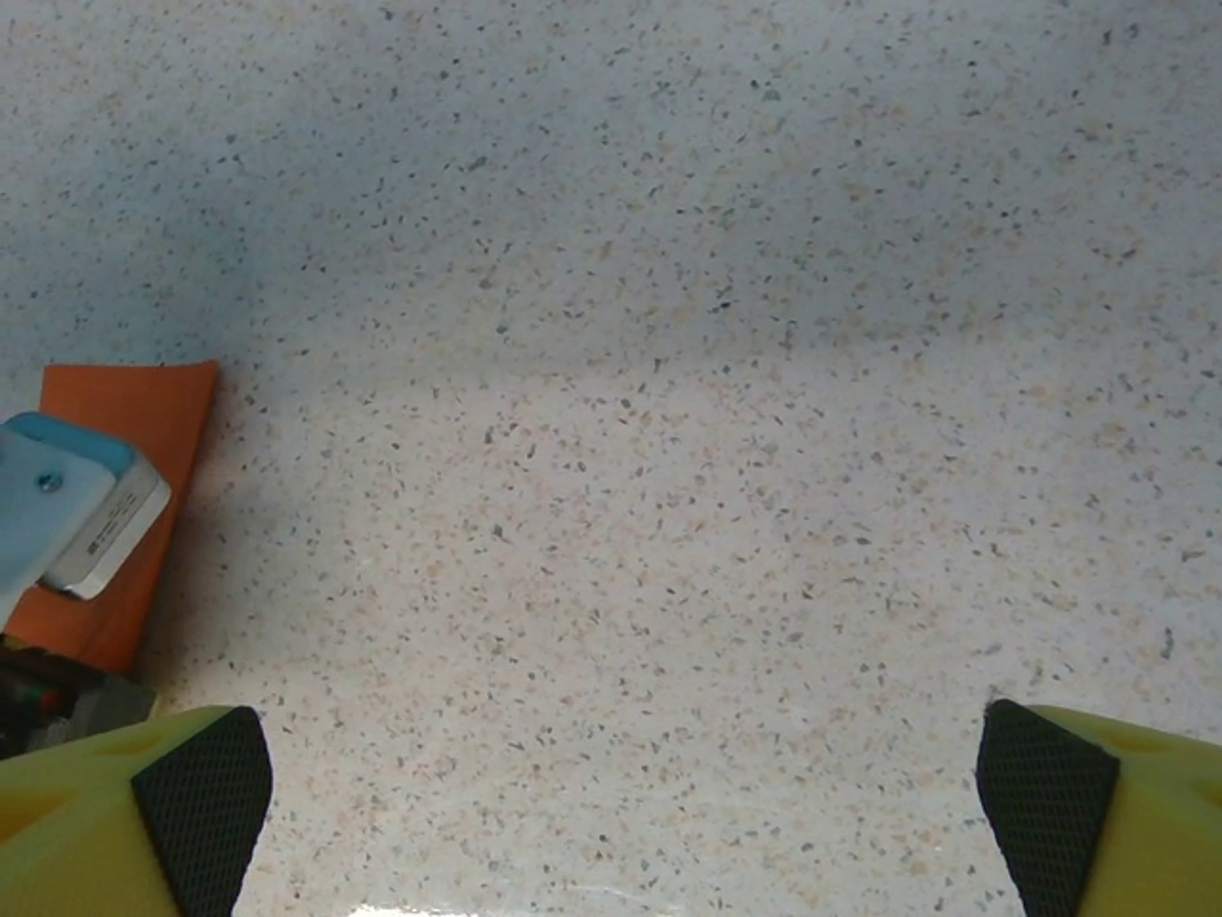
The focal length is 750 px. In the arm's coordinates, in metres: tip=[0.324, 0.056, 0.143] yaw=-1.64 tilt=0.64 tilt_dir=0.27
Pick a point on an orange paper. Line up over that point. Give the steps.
Orange paper: pixel (142, 394)
Where the gripper would land: (733, 640)
Error right in the image ≈ -0.220 m
Error up in the image ≈ 0.089 m
Image right, in the arm's axes = (cos(yaw), sin(yaw)) = (cos(-1.64), sin(-1.64)) = (-0.069, -0.998)
Image up, in the arm's axes = (-sin(yaw), cos(yaw)) = (0.998, -0.069)
Move = error right × image right + error up × image up = -0.220 × (-0.069, -0.998) + 0.089 × (0.998, -0.069) = (0.104, 0.213) m
Target = tip + move = (0.324, 0.056) + (0.104, 0.213) = (0.428, 0.269) m
Length of the move = √(0.104² + 0.213²) = 0.237 m
Lined up to begin with (within 0.02 m)? 0.237 ≥ 0.02, so no
